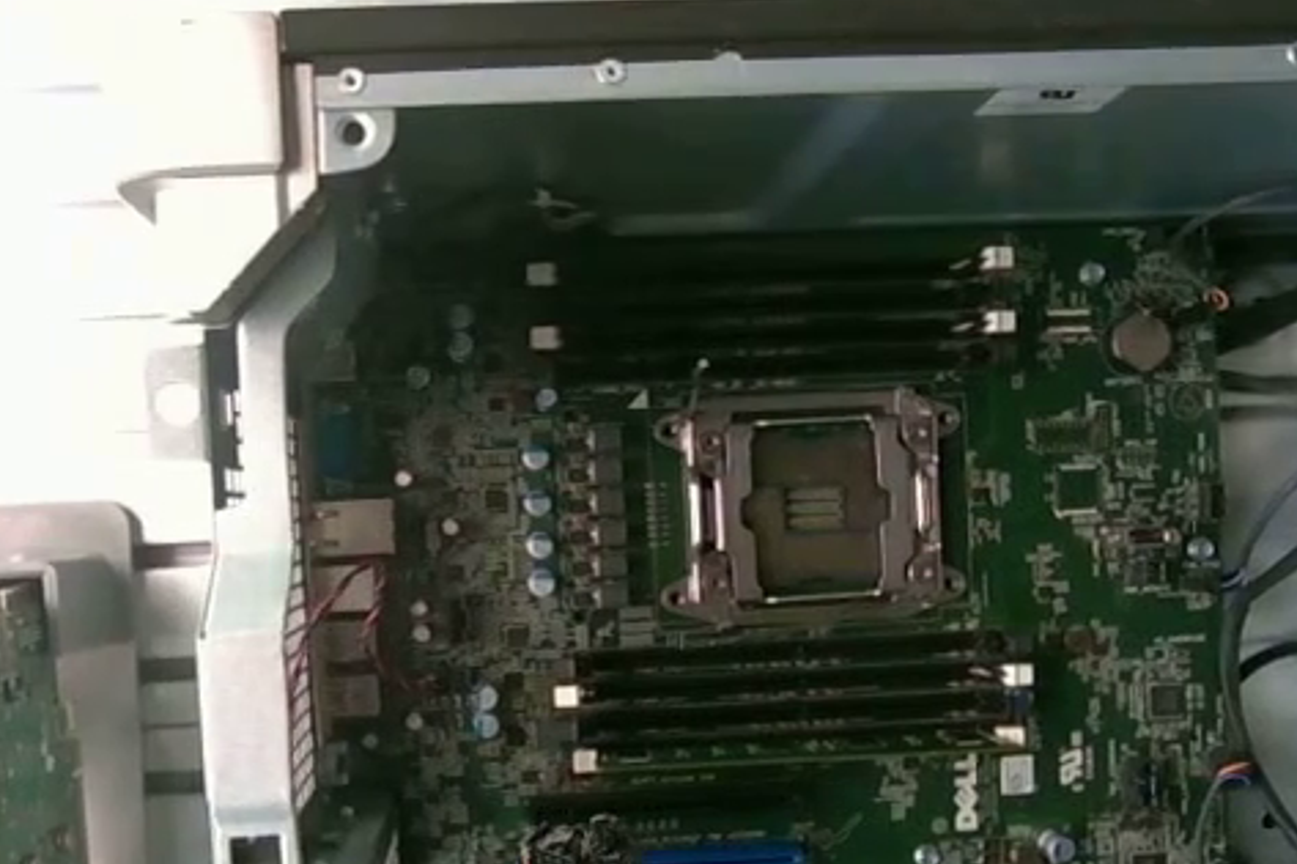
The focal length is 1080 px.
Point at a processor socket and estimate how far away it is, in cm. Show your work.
Location: (810, 486)
Edges: (687, 515), (939, 499)
Size in pixels = √((939 - 687)² + (515 - 499)²) = 253 px
True size ≈ 8.5 cm
Distance from the camera = focal length · true size / size in pixels = 1080 · 8.5 / 253 = 36.3 cm
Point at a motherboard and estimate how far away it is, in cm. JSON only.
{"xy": [780, 577], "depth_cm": 35.9}
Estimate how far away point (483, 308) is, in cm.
35.2
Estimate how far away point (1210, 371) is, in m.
0.365
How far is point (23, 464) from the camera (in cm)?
37.2
